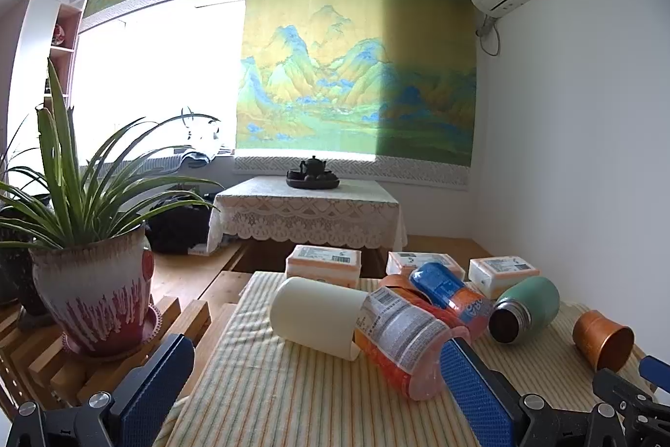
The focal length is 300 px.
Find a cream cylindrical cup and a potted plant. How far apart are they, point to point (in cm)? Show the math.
Cream cylindrical cup: pixel (314, 314), depth ≈ 29.2 cm
Potted plant: pixel (92, 256), depth ≈ 22.8 cm
Offset in the image plane ≈ 22.0 cm
Depth offset = 29.2 - 22.8 = 6.4 cm
Distance = sqrt(offset in the image plane^2 + depth offset^2) = sqrt(22.0^2 + 6.4^2) = 22.9 cm
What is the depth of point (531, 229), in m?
1.188
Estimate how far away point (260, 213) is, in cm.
112.4
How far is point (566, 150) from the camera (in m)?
0.891
